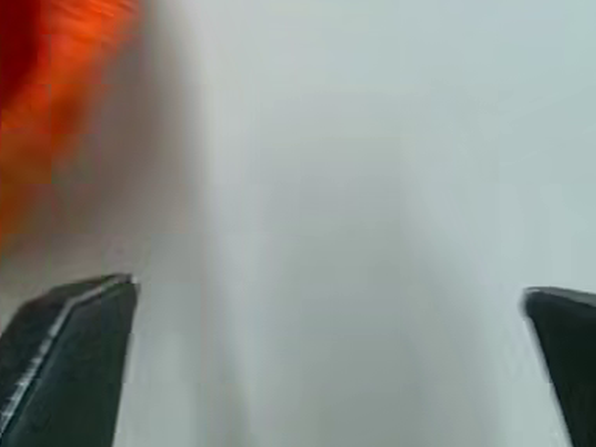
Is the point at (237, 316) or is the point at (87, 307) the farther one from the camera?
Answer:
The point at (237, 316).
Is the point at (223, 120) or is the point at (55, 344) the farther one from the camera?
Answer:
The point at (223, 120).
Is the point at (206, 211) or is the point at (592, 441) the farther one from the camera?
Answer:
The point at (206, 211).
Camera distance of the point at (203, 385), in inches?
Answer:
Approx. 7.8 in.
